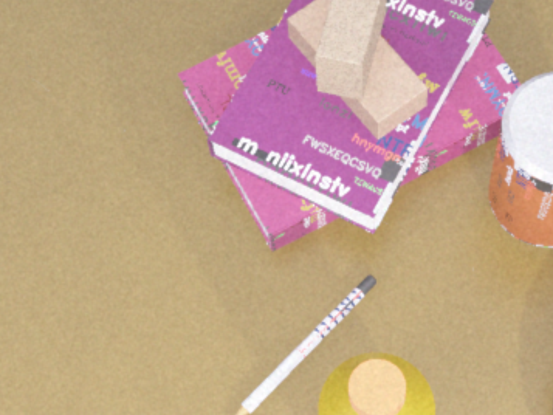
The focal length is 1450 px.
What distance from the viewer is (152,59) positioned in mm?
1007

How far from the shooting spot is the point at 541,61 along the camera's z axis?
990mm

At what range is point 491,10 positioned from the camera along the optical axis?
1007 mm

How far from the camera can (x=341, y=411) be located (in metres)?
0.78

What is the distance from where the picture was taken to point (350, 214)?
915mm

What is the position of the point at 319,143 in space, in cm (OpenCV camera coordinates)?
(2.7, -4.1, 91.6)

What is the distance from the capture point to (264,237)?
952mm

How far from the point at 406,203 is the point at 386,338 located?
9.3 cm

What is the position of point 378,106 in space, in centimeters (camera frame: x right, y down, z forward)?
(6.3, -6.2, 89.4)

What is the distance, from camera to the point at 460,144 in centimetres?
95.0

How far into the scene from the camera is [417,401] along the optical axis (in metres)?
0.79
